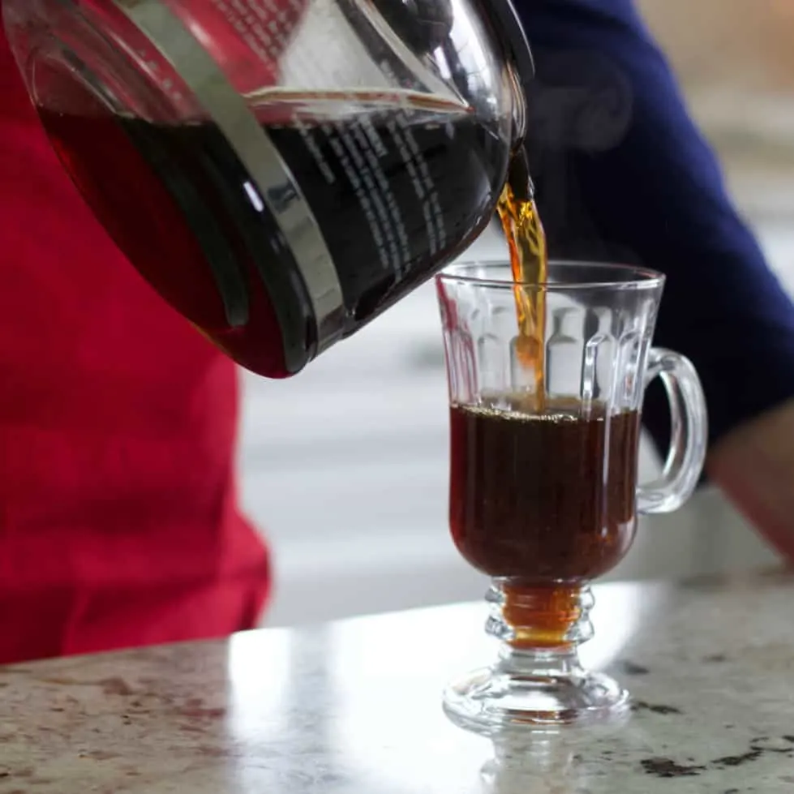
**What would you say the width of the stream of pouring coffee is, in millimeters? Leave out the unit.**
10

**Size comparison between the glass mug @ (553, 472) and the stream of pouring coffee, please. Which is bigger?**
glass mug

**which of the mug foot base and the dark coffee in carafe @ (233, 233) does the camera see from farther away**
mug foot base

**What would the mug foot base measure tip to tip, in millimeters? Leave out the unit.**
60

